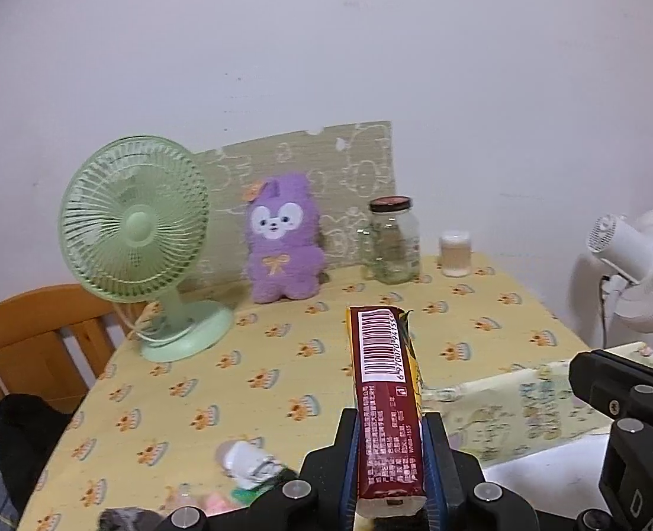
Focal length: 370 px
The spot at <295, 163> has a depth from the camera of 26.3 in.
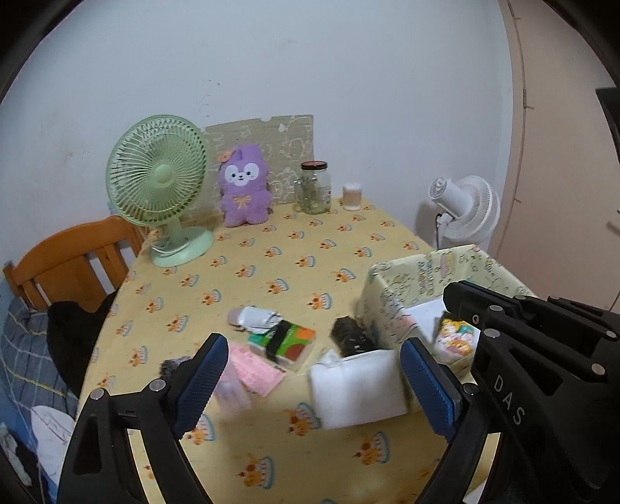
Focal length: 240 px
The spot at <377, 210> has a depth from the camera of 26.2 in.
